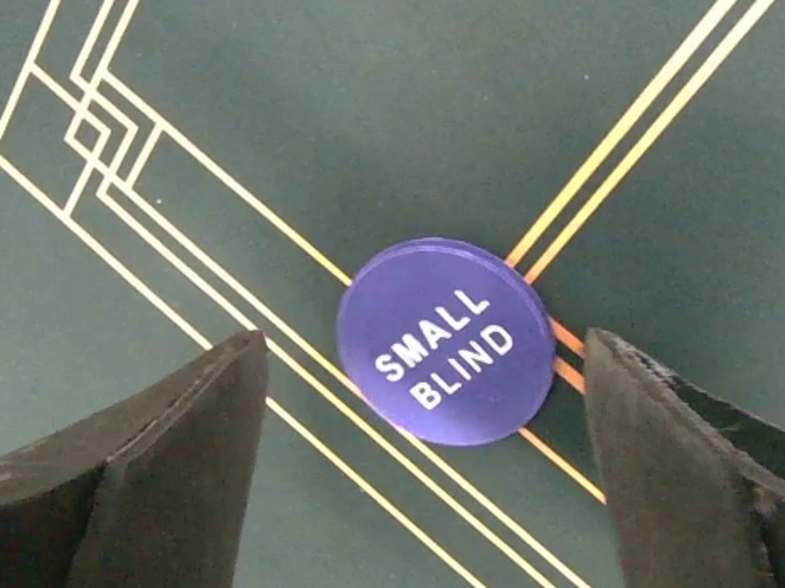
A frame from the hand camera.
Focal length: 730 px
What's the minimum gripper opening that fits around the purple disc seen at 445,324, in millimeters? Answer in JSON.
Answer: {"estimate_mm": 49}
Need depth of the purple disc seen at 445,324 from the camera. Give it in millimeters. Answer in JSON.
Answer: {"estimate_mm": 157}
